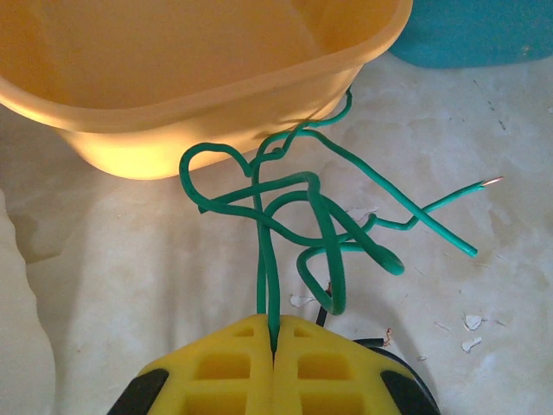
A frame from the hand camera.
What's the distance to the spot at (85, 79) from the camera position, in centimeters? 16.9 centimeters
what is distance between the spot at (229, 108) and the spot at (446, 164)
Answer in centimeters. 13.0 centimeters
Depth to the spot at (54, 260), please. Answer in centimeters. 14.1 centimeters
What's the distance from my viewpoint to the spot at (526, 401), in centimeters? 14.6 centimeters
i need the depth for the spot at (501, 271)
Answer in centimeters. 16.7 centimeters
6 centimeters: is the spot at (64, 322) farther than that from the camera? Yep
